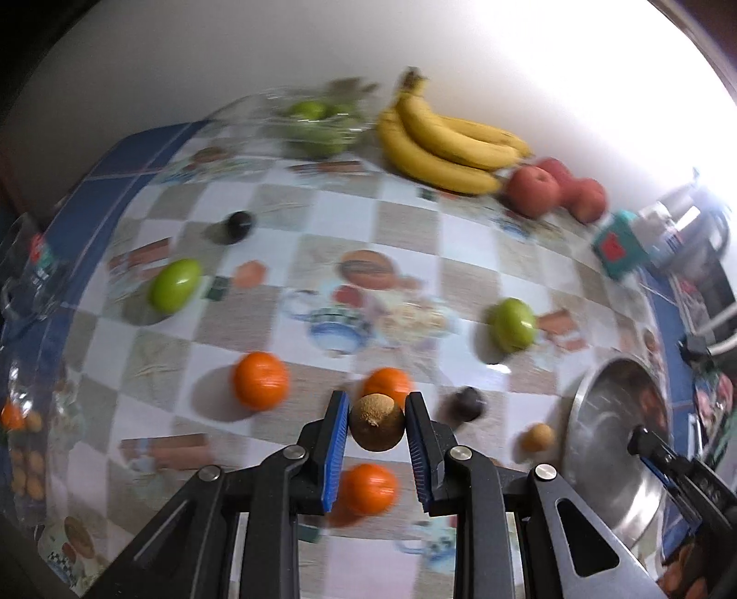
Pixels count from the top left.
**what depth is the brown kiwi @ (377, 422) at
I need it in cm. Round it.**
11

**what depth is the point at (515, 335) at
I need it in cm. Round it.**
21

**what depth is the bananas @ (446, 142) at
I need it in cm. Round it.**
27

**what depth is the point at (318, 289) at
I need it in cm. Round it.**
23

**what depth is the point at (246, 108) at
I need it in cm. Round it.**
29

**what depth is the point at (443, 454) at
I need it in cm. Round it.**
8

